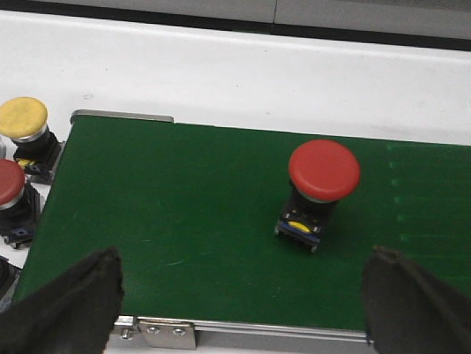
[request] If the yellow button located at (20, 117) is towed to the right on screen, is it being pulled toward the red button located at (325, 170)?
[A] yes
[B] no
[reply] A
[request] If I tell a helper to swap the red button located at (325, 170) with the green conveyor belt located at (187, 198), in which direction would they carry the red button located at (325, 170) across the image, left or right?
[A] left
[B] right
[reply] A
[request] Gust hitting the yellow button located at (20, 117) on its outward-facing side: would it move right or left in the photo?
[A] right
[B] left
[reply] A
